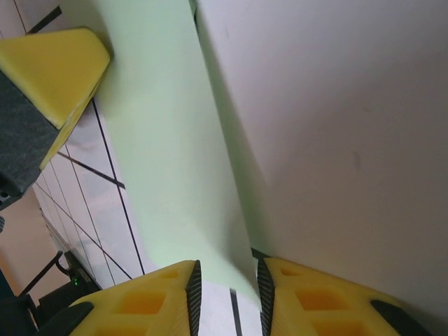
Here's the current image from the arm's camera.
* **tool tip to the sheet at <175, 154>:** 50 millimetres
